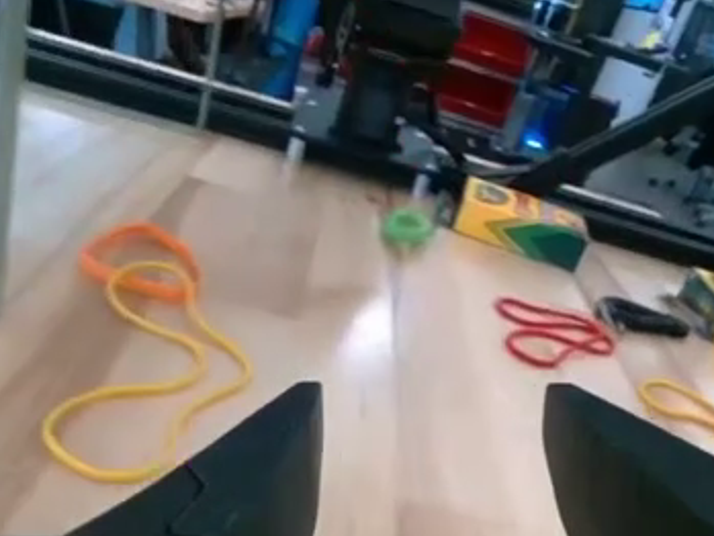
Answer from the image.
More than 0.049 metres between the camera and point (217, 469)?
Yes
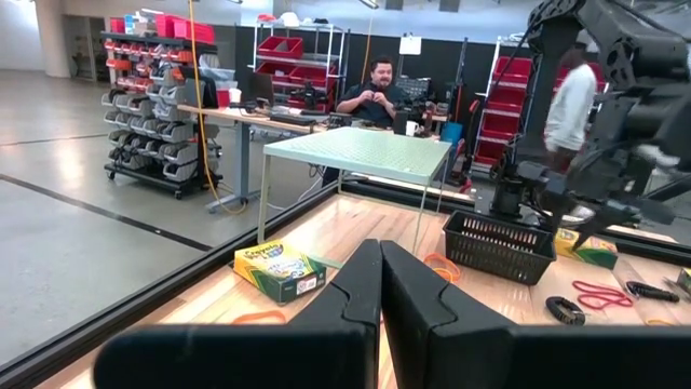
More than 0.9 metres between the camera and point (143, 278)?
Yes
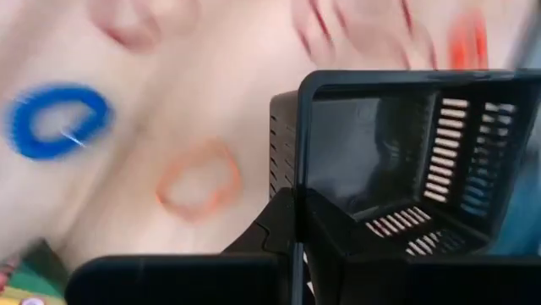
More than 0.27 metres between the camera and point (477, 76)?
No
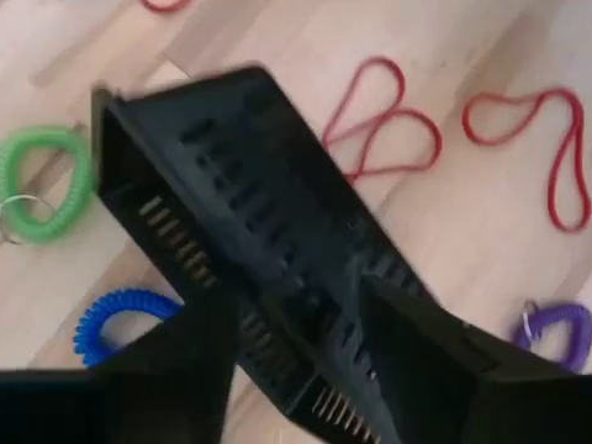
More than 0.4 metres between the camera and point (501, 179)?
No
